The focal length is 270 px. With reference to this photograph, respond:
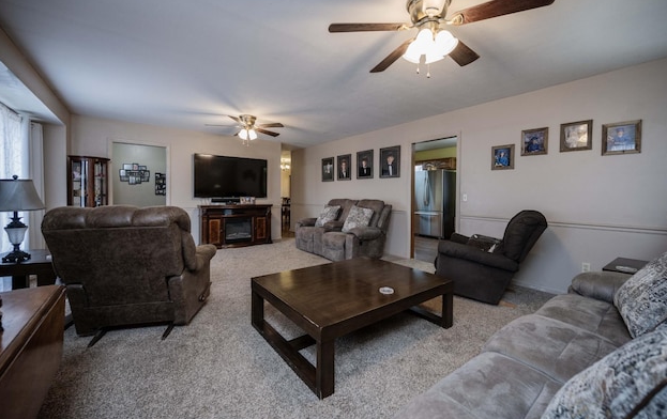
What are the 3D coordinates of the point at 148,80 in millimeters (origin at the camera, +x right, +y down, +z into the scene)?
(-2056, -1431, 2971)

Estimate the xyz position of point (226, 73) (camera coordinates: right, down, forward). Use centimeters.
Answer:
(-111, -141, 277)

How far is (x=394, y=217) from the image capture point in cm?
487

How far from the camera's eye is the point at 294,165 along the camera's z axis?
7.49 metres

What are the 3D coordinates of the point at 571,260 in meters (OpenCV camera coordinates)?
(2.64, 0.57, 3.00)

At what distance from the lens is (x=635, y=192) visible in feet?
8.66

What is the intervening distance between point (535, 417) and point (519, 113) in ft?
11.6

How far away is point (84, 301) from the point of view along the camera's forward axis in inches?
76.2

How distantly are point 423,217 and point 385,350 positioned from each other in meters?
5.21

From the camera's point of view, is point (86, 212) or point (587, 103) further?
point (587, 103)

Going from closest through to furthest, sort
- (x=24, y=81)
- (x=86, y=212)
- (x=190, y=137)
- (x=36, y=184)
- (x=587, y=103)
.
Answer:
1. (x=86, y=212)
2. (x=24, y=81)
3. (x=587, y=103)
4. (x=36, y=184)
5. (x=190, y=137)

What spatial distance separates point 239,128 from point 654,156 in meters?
5.46

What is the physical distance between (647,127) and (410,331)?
296 cm

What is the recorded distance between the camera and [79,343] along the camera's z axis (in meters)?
1.92

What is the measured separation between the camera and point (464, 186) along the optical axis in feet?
12.8

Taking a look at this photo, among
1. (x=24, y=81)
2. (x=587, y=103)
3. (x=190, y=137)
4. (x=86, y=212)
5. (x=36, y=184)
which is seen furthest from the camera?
(x=190, y=137)

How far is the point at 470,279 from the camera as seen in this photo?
2775 millimetres

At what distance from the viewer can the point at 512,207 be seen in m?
3.43

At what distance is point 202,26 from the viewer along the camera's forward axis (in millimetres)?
2018

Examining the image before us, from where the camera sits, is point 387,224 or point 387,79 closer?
point 387,79

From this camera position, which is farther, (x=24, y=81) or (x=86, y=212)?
(x=24, y=81)

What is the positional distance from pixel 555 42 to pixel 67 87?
5.05m

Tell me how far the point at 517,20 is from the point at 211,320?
3.34 m
